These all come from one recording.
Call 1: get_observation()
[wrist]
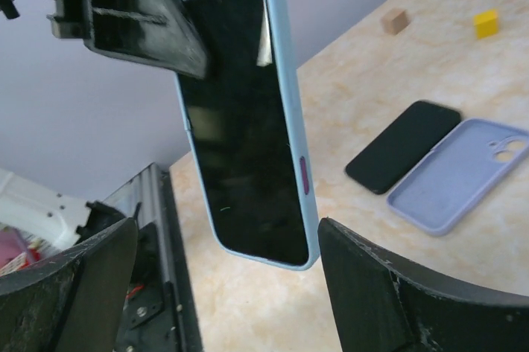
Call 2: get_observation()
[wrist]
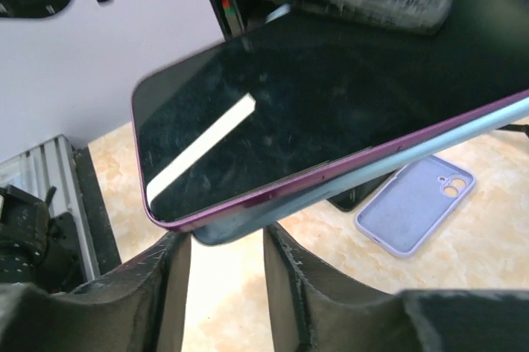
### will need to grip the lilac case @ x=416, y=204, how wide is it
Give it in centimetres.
8.0 cm.

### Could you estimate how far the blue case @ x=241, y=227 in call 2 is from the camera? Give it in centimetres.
11.0 cm.

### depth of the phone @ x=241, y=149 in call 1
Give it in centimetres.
17.1 cm.

